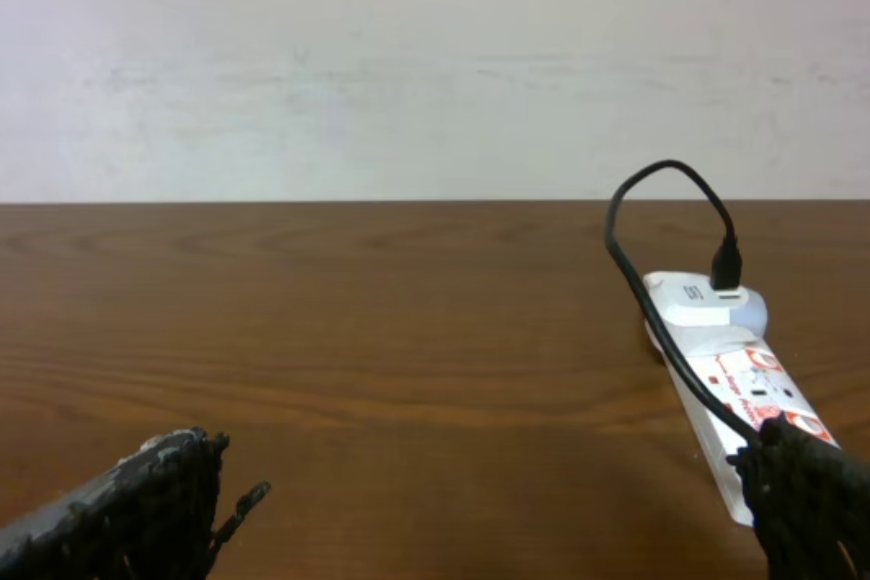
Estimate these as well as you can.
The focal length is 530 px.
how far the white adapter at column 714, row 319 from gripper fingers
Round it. 11 in
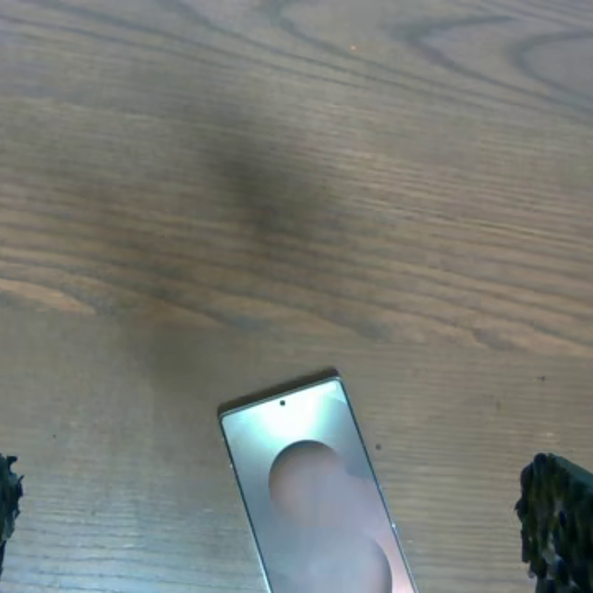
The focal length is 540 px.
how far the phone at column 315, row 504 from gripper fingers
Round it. 8 in
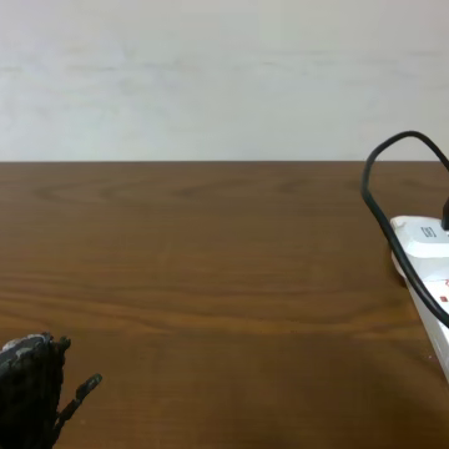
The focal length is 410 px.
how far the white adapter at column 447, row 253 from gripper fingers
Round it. 11 in
